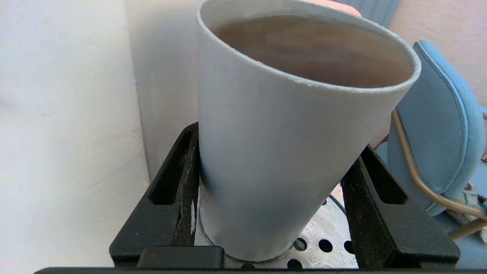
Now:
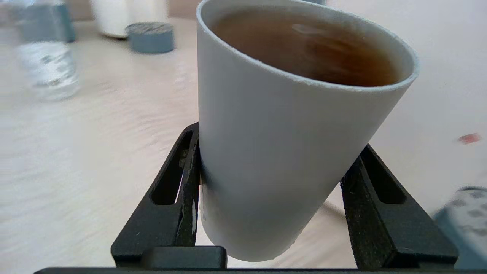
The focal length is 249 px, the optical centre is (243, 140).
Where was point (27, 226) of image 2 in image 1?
out of view
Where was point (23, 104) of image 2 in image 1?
out of view
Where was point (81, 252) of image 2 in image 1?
out of view
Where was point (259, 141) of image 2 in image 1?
moved
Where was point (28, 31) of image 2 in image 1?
out of view
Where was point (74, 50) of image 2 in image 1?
out of view
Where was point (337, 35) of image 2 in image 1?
moved
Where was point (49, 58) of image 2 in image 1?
out of view
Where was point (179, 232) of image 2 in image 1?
on the gripper
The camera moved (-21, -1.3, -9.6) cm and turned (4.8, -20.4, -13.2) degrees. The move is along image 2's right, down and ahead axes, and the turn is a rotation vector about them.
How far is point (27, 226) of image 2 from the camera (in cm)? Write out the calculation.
Match in image 1: out of view, so can't triangulate
Depth by eye ≈ 23.5 cm
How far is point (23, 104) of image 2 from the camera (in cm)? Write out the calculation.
Match in image 1: out of view, so can't triangulate
Depth by eye ≈ 39.8 cm
